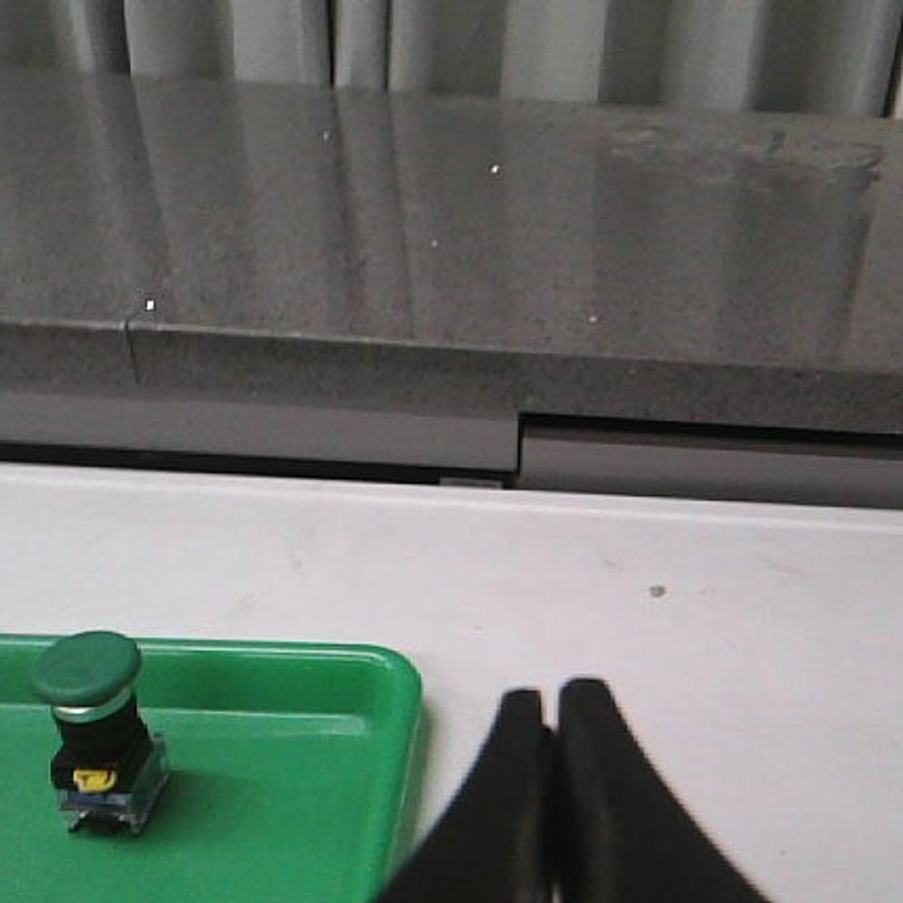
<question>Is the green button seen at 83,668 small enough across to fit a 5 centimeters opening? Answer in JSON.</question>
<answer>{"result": true}</answer>
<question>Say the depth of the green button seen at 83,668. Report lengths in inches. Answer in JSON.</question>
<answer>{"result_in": 15.2}</answer>
